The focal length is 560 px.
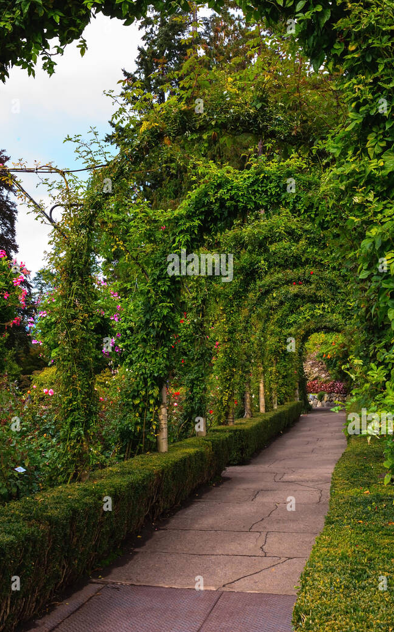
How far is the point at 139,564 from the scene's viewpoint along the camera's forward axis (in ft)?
17.5

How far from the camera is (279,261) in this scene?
35.3 feet

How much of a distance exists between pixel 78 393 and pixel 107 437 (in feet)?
6.12

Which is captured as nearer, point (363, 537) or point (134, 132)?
point (363, 537)

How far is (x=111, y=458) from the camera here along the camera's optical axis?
24.3 feet

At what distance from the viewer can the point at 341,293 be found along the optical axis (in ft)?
37.0

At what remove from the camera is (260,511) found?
288 inches

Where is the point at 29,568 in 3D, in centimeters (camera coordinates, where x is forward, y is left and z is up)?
(386, 113, -170)

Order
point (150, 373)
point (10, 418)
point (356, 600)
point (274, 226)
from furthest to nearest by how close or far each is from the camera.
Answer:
point (274, 226) → point (150, 373) → point (10, 418) → point (356, 600)

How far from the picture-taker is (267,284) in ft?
42.3

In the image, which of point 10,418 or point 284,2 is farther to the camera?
point 10,418

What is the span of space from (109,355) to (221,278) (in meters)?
2.73

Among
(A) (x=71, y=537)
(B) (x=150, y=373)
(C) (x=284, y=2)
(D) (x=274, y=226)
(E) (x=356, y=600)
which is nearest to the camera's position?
(E) (x=356, y=600)

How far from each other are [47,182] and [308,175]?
3.16m

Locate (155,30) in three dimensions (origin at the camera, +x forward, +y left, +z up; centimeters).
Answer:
(2042, 156, 1062)

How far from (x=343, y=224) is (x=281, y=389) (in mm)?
17919

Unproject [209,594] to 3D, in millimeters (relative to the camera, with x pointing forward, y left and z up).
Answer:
(4531, -101, -2211)

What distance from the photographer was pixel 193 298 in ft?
30.6

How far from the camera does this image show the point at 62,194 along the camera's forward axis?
20.2ft

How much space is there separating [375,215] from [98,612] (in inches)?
134

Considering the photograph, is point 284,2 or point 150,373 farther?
point 150,373

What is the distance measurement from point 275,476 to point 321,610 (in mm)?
7675

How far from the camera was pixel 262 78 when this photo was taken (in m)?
6.42
